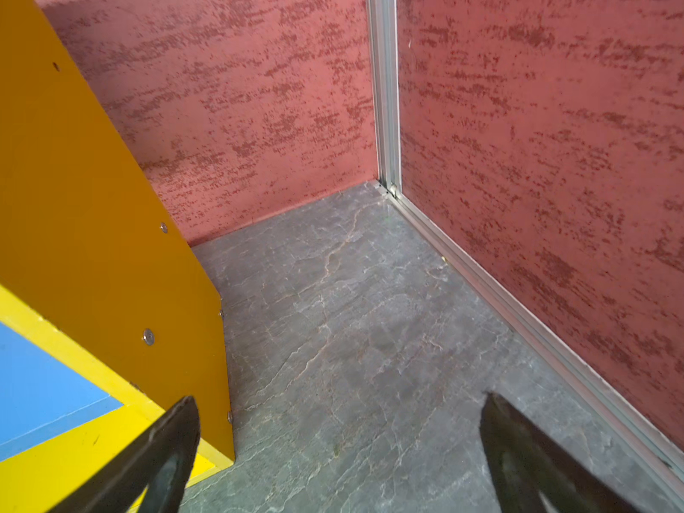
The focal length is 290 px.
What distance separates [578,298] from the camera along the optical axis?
29.7cm

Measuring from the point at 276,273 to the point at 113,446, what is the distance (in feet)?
0.775

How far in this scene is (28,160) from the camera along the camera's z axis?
0.444ft

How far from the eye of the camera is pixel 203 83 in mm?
386

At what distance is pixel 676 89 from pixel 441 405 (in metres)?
0.262

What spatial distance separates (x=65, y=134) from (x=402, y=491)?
327 mm

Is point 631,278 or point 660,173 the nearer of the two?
point 660,173

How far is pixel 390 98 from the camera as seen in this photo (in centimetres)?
47.0

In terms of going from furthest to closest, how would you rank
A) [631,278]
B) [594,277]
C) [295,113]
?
[295,113] → [594,277] → [631,278]

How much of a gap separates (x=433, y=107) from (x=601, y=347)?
32.4 centimetres

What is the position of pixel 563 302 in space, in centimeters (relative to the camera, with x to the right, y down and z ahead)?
(23.6, 4.5, 31.5)

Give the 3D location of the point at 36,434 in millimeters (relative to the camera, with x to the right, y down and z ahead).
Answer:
(-162, 88, 149)

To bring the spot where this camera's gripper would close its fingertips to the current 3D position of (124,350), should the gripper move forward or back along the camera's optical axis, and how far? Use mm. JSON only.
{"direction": "forward", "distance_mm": 64}

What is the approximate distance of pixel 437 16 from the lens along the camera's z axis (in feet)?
1.099

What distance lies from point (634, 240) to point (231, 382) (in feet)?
1.256

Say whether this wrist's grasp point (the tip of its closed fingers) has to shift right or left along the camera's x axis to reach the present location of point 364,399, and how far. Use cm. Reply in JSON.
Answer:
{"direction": "right", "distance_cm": 2.3}

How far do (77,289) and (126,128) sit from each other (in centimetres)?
33.9

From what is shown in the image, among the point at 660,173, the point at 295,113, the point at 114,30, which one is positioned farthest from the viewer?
the point at 295,113

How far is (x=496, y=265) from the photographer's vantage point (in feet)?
1.295

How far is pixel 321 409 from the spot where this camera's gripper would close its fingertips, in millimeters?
199

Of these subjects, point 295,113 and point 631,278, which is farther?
point 295,113

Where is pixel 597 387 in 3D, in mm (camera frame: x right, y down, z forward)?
(251, 120, 292)

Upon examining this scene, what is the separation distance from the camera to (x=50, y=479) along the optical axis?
0.255 meters

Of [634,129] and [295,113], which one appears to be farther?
[295,113]

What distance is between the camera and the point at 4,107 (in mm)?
132

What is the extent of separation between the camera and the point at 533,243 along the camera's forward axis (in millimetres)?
323

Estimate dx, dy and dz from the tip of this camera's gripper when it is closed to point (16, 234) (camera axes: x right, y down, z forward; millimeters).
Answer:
(-135, -57, 21)
